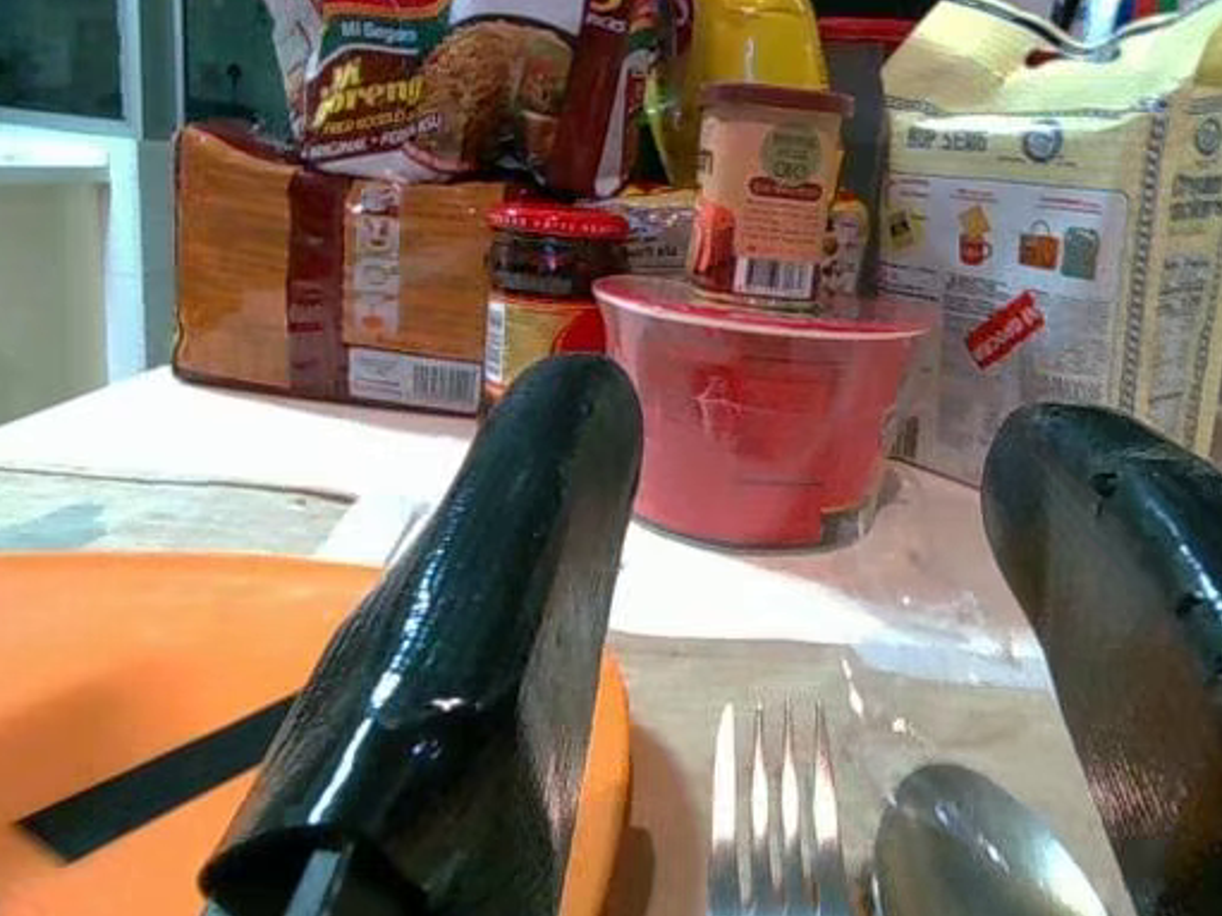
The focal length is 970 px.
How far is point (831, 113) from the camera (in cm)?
35.4
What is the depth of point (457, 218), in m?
0.453
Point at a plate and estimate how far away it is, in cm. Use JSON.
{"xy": [118, 661], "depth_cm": 22.2}
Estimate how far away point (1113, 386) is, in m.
0.390
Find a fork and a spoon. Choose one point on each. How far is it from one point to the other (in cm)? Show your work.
Fork: pixel (795, 905), depth ≈ 16.6 cm
Spoon: pixel (969, 869), depth ≈ 17.7 cm
Difference across the image ≈ 3.3 cm
Depth difference = 17.7 − 16.6 = 1.1 cm
Total distance = √(difference across the image² + depth difference²) = √(3.3² + 1.1²) = 3.5 cm
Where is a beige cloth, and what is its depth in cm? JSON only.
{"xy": [895, 725], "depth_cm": 23.9}
